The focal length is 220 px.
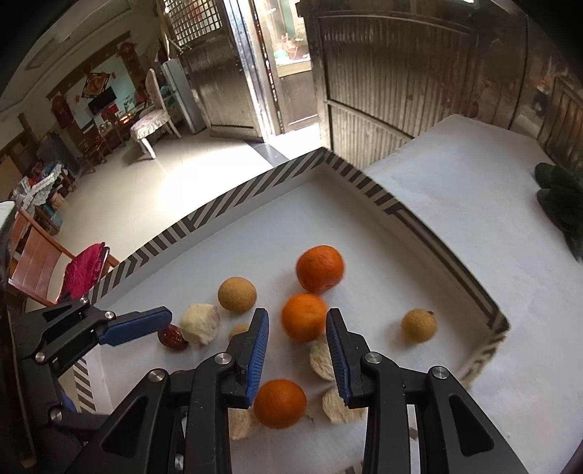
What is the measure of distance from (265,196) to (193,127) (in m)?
2.605

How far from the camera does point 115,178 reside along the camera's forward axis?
2150 mm

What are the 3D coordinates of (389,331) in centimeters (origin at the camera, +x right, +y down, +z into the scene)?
(6.7, 5.0, 14.0)

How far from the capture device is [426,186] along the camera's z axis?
0.666 ft

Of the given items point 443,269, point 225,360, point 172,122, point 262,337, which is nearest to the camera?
point 225,360

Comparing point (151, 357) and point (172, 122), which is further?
point (172, 122)

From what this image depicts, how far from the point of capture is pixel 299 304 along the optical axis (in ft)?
0.444

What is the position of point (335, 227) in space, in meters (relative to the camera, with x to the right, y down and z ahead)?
(0.036, -0.026, 0.189)

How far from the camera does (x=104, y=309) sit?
7.09 inches

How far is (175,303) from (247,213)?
108 mm

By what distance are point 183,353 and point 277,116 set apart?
1928mm

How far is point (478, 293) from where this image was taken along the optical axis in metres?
0.112

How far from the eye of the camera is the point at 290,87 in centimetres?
144.2

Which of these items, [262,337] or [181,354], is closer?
[262,337]

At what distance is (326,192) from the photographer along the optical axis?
8.26 inches

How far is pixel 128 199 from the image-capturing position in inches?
68.80

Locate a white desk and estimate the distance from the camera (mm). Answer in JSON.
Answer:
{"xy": [473, 175], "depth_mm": 204}

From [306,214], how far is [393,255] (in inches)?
3.34
